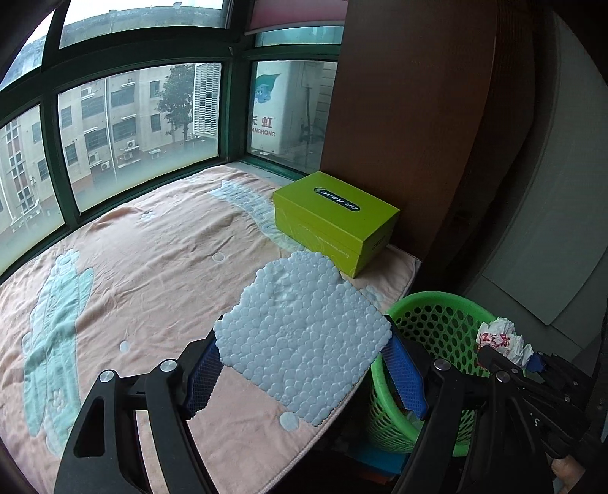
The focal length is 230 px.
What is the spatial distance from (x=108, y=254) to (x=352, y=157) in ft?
1.866

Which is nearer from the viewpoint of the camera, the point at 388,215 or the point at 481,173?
the point at 388,215

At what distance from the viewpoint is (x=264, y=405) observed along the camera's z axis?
232 millimetres

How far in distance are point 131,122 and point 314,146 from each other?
902 mm

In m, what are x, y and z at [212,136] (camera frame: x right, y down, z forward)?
(-0.336, -0.451, 0.732)

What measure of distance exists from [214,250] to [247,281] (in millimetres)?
105

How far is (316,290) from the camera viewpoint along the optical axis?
10.0 cm

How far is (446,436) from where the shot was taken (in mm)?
40

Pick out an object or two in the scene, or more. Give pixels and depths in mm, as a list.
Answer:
- green basket (448, 304): 342 mm

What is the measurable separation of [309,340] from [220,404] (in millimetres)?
217

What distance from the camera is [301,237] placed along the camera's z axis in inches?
17.71

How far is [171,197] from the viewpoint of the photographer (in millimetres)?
564

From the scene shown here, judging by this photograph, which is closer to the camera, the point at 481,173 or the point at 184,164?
the point at 481,173

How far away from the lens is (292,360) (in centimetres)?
8.6

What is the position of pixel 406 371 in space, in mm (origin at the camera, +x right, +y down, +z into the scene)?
(40, 43, 76)

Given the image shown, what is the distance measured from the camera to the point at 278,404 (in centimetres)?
23.5

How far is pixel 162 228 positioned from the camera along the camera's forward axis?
0.457 metres

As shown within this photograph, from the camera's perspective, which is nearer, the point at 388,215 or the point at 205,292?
the point at 205,292
